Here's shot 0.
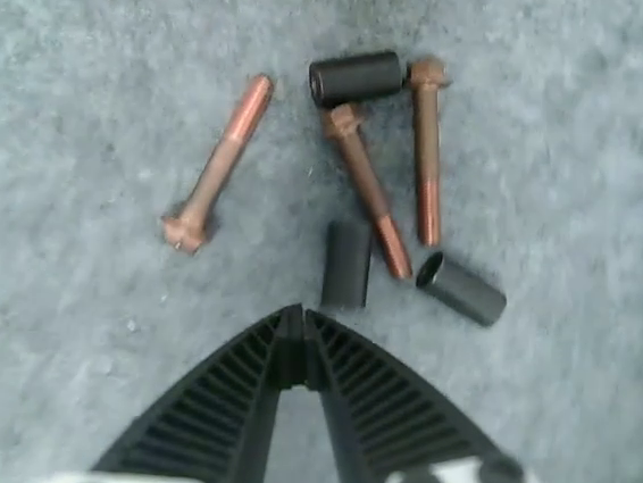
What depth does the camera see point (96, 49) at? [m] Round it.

Around 0.16m

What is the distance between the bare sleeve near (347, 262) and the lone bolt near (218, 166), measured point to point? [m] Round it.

Around 0.05m

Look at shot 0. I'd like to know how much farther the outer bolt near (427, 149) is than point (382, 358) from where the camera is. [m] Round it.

Around 0.07m

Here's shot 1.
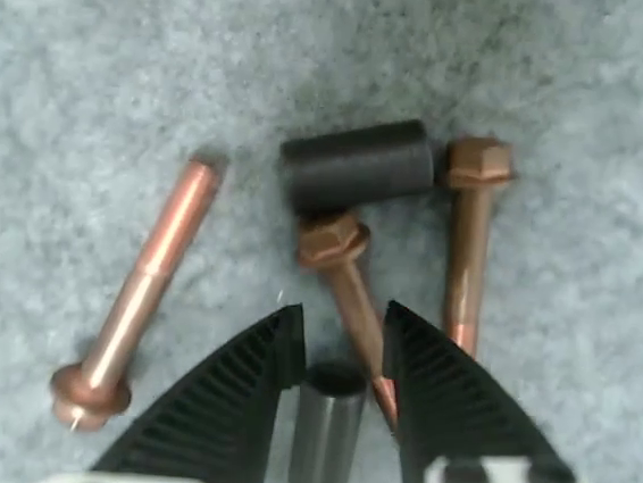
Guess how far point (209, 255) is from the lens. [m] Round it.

Around 0.14m

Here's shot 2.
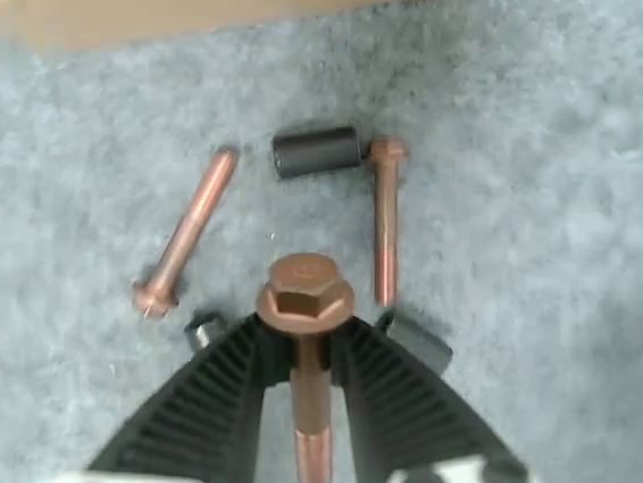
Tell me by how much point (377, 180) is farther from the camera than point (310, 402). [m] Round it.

Around 0.07m

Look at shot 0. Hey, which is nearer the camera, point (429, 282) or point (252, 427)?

Point (252, 427)

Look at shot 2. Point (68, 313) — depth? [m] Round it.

Around 0.21m

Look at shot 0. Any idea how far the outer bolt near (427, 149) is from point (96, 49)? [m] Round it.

Around 0.11m

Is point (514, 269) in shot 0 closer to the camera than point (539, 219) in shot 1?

Nope

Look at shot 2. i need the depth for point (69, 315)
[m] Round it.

Around 0.21m

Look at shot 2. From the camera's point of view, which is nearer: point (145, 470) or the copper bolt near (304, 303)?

Point (145, 470)

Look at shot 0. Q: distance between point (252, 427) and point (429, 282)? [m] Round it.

Around 0.11m

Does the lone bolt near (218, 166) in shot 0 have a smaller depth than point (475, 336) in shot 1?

Nope

